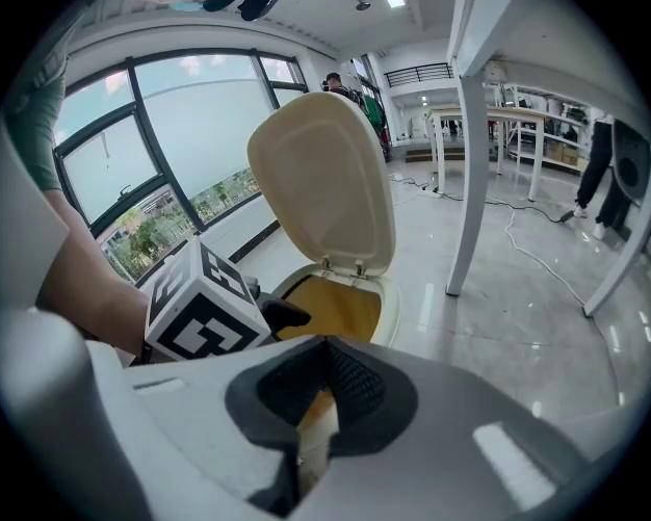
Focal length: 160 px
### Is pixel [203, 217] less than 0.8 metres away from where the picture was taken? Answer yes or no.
no

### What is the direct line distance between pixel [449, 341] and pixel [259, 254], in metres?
1.449 metres

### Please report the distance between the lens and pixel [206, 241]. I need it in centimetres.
114.9 centimetres

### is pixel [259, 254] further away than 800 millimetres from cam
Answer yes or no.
yes

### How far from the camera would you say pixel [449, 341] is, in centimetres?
39.6 centimetres

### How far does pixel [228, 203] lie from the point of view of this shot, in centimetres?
155.4 centimetres

